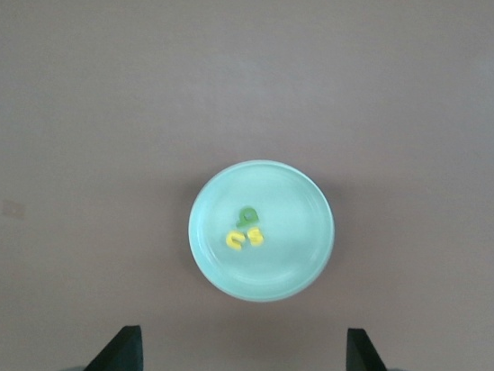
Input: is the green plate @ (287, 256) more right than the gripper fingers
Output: Yes
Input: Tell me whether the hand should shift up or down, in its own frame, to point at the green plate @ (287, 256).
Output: In the end effector's frame, the vertical direction toward the green plate @ (287, 256) is down.
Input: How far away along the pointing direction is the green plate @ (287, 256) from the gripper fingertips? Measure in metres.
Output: Ignoring sideways offset, the green plate @ (287, 256) is ahead of the fingertips along the tool axis by 0.345 metres.
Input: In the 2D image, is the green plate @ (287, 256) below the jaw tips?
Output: No.
